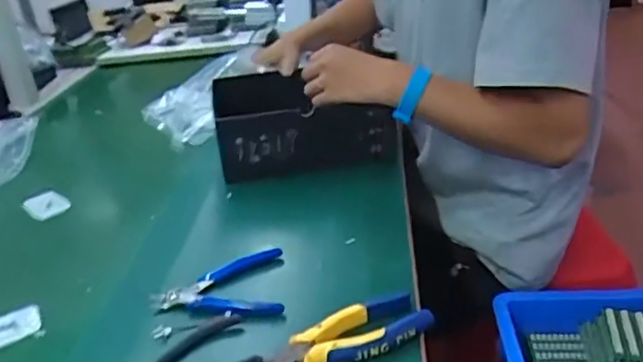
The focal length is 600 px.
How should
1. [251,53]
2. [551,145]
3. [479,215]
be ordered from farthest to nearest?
[251,53] → [479,215] → [551,145]

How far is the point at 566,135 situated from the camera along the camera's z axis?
0.73 metres

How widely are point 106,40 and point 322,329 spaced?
1323 mm

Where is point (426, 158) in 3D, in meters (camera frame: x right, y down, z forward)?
(0.162, -0.035, 0.930)

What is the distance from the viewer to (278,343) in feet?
1.78

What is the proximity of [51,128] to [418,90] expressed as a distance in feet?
2.81

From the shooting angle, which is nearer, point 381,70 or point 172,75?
point 381,70

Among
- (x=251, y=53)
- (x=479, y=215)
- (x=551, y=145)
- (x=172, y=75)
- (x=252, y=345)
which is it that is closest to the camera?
(x=252, y=345)

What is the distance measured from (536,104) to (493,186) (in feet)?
0.62

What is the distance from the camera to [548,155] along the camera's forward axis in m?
0.76

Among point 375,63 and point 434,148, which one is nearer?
point 375,63

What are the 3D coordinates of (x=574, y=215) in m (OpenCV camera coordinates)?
(0.362, 0.050, 0.865)

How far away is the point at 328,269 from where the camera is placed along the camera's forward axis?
64.4cm

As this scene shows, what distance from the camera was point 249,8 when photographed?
54.02 inches

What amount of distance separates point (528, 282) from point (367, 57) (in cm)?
41.3

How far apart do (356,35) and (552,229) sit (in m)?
0.49

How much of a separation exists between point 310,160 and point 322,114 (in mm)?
63

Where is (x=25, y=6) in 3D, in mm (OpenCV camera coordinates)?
(-717, -424, 1462)

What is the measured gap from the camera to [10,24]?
1.17 m

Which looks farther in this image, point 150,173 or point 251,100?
point 150,173

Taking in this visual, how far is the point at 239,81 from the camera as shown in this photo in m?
0.91

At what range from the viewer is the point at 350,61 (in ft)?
2.54

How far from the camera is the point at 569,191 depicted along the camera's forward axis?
0.85m
